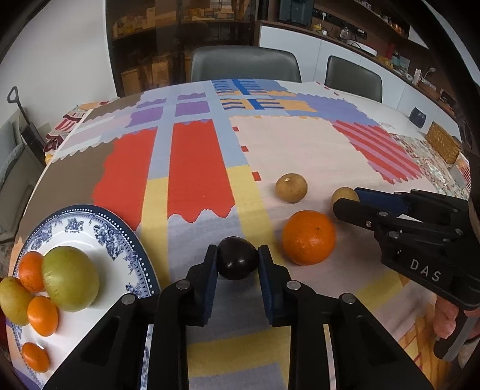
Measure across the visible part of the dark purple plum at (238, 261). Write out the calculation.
Real span ≈ 2.7 cm
Edges: (238, 237), (238, 280)
Span in the image = 280 - 237 = 43 px
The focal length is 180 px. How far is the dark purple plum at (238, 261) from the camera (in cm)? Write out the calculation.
Distance from the camera = focal length * real span / span in the image = 180 * 2.7 / 43 = 11.3 cm
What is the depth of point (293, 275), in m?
0.124
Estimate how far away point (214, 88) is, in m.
0.371
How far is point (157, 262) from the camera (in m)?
0.125
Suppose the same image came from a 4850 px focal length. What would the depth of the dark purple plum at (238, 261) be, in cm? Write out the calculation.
Distance from the camera = focal length * real span / span in the image = 4850 * 2.7 / 43 = 304.5 cm
